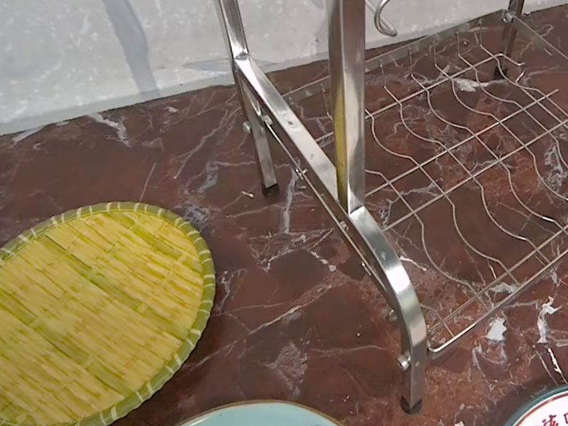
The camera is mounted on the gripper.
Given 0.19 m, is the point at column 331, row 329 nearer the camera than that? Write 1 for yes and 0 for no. 0
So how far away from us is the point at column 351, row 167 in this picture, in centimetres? Approx. 26.5 cm.
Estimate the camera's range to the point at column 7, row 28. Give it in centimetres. Approx. 55.8 cm.
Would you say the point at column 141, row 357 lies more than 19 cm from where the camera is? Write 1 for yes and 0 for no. 1
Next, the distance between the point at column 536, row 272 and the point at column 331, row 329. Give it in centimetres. Approx. 18.5 cm.
